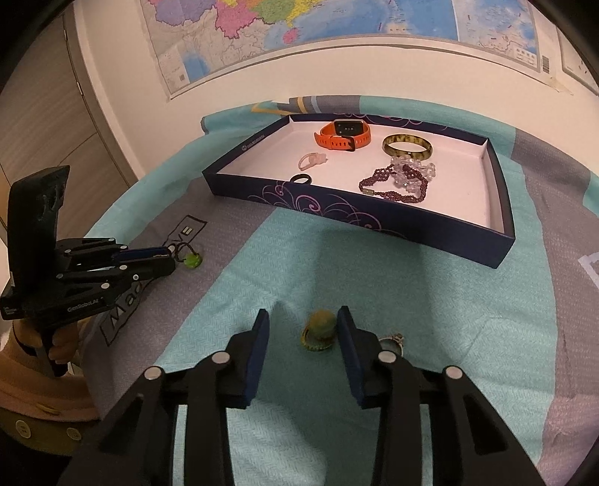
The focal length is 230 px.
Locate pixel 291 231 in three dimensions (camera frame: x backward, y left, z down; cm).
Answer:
(-18.4, 0.8, -2.1)

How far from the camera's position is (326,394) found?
0.102 m

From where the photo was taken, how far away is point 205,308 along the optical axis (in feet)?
0.501

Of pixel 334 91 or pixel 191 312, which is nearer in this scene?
pixel 191 312

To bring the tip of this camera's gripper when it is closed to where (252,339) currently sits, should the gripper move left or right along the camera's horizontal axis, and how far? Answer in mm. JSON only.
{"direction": "left", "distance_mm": 21}

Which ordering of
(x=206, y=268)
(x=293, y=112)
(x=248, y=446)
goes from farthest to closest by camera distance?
(x=293, y=112) → (x=206, y=268) → (x=248, y=446)

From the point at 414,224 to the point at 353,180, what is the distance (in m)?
0.092

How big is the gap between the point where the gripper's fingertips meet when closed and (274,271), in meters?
0.047

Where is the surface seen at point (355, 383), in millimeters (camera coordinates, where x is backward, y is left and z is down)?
(-72, -20, 45)

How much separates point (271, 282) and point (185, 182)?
0.252m

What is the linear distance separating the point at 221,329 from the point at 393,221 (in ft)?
0.450

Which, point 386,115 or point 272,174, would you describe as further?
point 386,115

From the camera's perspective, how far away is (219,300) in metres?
0.155

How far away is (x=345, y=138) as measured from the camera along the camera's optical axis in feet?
0.784

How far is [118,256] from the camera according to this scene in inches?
6.25

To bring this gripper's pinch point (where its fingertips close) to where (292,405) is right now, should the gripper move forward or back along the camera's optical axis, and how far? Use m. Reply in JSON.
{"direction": "back", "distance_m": 0.028}

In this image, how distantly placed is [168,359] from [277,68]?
0.486 metres

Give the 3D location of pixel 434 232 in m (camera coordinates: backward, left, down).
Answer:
(-0.133, -0.089, -0.017)

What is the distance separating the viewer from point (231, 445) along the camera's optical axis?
8.9 centimetres

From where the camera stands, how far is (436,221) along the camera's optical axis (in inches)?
4.96

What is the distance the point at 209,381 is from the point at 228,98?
1.946ft

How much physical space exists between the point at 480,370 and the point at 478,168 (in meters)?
0.224

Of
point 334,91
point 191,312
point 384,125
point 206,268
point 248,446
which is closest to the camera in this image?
point 248,446

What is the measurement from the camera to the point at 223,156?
25.1 cm

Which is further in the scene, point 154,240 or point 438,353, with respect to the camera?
point 154,240

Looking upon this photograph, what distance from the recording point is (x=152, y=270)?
0.541ft

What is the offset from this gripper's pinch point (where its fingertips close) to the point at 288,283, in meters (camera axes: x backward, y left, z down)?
(-0.024, 0.009, -0.020)
